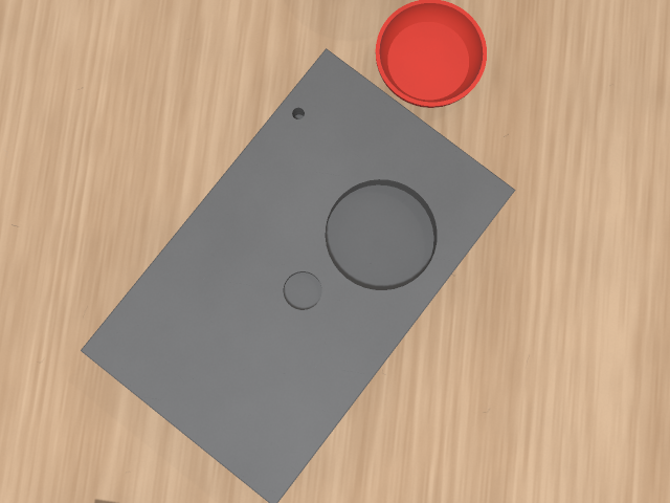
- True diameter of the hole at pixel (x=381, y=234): 5 cm
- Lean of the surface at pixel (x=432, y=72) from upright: 90 degrees
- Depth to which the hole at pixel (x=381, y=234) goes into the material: 1 cm
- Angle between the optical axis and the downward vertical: 8 degrees
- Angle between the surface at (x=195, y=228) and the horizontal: 0 degrees
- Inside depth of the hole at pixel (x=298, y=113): 1 cm
